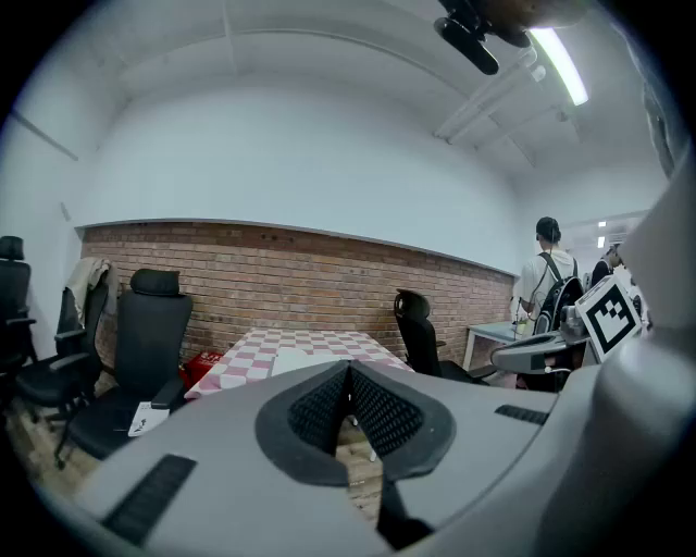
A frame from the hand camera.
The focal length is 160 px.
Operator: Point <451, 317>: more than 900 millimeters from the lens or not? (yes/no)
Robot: yes
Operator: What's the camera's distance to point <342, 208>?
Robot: roughly 104.6 centimeters
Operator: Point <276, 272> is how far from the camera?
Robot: roughly 104.8 centimeters
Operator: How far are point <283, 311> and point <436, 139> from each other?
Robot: roughly 225.3 centimeters
